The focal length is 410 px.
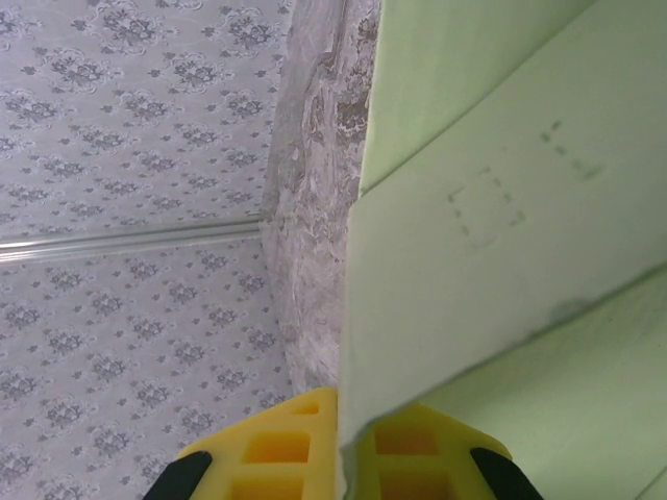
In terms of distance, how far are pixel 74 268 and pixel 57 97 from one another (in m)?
0.36

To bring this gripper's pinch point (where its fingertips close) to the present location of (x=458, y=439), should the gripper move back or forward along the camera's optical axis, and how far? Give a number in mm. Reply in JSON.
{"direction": "back", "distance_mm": 28}

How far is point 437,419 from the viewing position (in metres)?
0.07

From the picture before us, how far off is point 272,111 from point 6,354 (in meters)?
0.58

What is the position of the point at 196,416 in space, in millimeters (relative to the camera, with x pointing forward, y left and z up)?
(678, 232, -278)

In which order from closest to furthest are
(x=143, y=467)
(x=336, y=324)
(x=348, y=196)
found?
(x=348, y=196)
(x=336, y=324)
(x=143, y=467)

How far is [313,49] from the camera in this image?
1.219 feet

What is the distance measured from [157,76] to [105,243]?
0.39m

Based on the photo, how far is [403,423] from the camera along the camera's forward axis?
0.236 feet

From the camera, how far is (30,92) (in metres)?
0.48

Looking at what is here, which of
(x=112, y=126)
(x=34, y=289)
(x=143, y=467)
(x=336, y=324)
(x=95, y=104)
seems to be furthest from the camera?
(x=34, y=289)

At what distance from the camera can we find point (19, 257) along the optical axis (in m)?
0.72

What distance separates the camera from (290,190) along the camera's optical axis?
0.52 m

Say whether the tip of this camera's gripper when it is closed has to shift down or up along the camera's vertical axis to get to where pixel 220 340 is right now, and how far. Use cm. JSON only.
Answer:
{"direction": "down", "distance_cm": 12.9}

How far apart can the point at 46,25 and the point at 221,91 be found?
193mm

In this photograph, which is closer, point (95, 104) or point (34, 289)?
point (95, 104)

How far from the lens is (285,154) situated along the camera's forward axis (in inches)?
20.66

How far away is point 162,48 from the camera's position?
46.6 cm

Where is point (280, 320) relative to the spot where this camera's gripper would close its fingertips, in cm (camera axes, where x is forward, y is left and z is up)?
(60.6, 9.4, -8.5)

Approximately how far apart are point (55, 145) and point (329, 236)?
1.417 ft

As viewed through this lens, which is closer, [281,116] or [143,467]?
[281,116]

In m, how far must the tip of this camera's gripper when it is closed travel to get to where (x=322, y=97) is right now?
0.32

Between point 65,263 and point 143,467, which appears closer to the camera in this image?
point 143,467

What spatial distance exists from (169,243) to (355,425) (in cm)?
80.3

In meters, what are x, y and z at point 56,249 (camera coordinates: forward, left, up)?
(0.737, 0.509, 0.002)

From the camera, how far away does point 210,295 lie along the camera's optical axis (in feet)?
2.55

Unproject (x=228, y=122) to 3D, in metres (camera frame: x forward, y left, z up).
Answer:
(0.594, 0.155, 0.188)
